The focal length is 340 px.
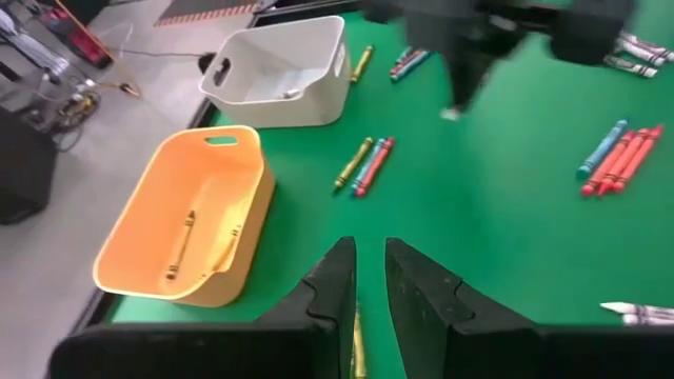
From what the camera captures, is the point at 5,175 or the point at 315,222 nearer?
the point at 315,222

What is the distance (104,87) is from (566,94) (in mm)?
3144

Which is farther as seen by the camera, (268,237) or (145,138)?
(145,138)

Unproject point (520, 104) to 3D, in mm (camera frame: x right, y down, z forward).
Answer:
(215, -105, 403)

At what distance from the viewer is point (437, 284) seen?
0.239 ft

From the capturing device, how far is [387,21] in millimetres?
284

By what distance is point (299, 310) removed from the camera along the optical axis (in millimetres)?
62

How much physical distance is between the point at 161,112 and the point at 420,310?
251.7 cm

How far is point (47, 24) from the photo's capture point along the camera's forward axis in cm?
263.2

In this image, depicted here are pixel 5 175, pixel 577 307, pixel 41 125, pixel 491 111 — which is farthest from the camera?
pixel 41 125

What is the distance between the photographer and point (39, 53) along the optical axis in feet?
8.913

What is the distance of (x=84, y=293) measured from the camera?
61.82 inches

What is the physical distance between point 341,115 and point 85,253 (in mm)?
1832

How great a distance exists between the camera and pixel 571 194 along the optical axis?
0.329 m

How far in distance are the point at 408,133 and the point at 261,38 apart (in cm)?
28.1

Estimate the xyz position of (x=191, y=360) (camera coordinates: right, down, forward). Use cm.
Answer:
(-1.6, 1.8, 3.6)

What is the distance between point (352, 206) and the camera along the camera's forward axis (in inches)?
15.45

